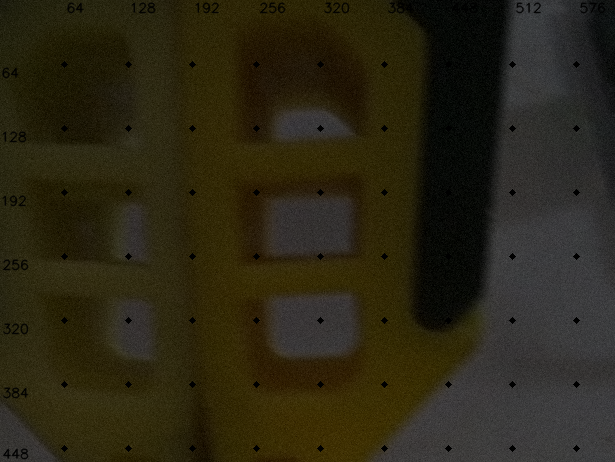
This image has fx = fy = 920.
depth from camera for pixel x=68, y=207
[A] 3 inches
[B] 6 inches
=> [A] 3 inches
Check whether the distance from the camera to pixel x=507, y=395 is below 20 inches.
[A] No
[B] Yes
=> [B] Yes
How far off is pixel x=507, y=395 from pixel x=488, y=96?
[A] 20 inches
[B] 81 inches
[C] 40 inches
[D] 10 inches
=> [D] 10 inches
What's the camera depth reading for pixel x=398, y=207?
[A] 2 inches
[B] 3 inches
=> [B] 3 inches
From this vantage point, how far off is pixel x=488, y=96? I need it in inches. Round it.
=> 3 inches.
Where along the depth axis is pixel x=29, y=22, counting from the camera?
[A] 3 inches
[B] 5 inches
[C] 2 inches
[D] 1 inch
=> [A] 3 inches
